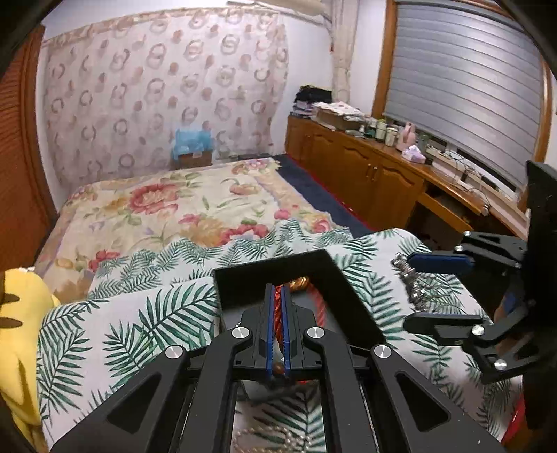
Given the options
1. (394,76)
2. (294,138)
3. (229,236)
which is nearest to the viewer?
(229,236)

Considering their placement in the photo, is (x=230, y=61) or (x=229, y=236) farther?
(x=230, y=61)

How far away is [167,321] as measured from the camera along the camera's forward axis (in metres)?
0.201

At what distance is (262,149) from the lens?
203.4cm

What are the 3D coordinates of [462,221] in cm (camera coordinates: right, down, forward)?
(100.6, -8.9, 84.8)

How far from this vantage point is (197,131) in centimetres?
165.2

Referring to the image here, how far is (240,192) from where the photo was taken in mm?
1021

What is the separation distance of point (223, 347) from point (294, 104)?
7.641ft

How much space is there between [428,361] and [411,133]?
5.122ft

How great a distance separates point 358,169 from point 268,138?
3.320 ft

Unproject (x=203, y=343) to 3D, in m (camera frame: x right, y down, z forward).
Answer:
(-0.077, 0.108, 0.192)

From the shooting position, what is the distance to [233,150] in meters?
1.918

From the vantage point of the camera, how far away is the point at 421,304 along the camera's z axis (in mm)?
111

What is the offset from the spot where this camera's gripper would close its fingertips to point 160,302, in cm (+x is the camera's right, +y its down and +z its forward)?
(-13.7, 4.2, 8.4)

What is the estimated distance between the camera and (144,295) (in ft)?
0.710

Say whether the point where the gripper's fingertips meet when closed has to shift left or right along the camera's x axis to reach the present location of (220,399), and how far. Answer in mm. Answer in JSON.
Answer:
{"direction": "left", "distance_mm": 16}

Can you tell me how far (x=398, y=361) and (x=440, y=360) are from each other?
241mm

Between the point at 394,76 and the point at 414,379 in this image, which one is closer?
the point at 414,379

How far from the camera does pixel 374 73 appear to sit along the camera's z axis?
1.373 meters

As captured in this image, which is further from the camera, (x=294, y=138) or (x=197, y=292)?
(x=294, y=138)

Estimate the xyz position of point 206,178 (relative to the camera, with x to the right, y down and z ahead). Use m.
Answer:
(-0.392, -0.325, 1.102)

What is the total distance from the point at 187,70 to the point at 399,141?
179.2cm

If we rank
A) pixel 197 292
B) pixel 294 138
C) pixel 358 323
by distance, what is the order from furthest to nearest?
pixel 294 138 → pixel 197 292 → pixel 358 323

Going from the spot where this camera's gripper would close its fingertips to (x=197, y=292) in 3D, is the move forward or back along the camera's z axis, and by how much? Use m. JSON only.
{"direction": "forward", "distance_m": 0.105}

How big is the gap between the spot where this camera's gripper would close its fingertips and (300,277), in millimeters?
114

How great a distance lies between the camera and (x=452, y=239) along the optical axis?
1164mm

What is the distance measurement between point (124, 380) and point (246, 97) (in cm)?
208.3
